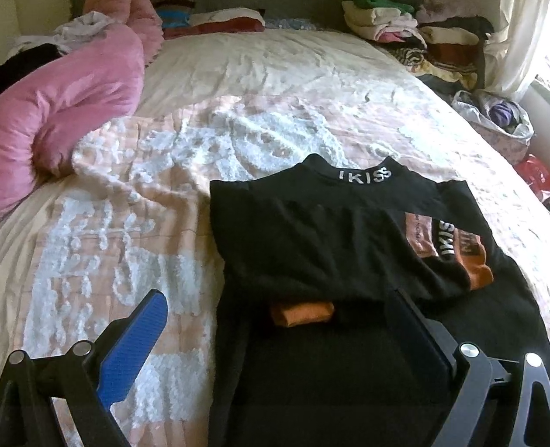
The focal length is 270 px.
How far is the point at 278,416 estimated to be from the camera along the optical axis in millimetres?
173

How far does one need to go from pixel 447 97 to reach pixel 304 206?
1.632m

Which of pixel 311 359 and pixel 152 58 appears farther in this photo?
pixel 152 58

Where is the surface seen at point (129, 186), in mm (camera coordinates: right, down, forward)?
(-208, -53, 343)

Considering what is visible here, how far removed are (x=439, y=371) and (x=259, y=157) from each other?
386 millimetres

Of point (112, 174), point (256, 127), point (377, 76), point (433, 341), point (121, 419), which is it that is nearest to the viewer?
point (433, 341)

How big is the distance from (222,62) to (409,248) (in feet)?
2.803

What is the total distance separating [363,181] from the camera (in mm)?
371

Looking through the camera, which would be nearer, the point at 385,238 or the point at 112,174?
the point at 385,238

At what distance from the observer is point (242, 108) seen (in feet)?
1.762

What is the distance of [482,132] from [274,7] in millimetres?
1540

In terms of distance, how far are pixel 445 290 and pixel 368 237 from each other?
110 millimetres

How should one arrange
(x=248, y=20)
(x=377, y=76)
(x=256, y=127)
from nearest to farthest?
1. (x=256, y=127)
2. (x=377, y=76)
3. (x=248, y=20)

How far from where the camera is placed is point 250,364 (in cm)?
20.3

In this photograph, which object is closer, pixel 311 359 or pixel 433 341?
pixel 433 341

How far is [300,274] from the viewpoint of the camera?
0.248 meters

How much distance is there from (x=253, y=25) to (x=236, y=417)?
67.36 inches

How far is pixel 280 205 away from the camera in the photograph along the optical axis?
318 mm

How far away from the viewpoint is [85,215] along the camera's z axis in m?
0.313

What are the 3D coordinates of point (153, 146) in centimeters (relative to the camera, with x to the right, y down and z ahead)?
(-21.6, -13.7, 43.4)

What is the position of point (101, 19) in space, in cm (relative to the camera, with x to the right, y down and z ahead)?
(-69.7, -81.1, 67.0)

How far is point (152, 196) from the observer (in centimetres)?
33.8

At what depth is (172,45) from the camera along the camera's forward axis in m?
1.057
